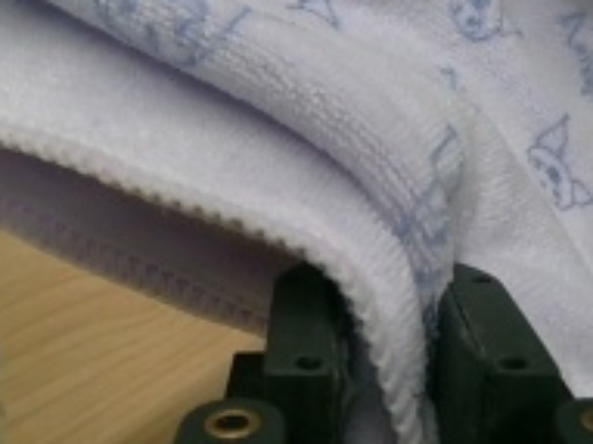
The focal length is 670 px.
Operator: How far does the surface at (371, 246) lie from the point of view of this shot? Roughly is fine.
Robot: Approx. 9 centimeters.
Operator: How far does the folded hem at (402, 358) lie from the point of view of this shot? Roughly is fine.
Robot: Approx. 9 centimeters.
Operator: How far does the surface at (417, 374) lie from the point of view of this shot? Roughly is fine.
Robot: Approx. 9 centimeters.
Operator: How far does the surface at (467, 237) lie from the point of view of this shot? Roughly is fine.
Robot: Approx. 11 centimeters.
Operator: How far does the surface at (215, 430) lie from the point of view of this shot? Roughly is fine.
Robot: Approx. 7 centimeters.
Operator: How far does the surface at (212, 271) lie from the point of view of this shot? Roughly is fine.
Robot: Approx. 12 centimeters.
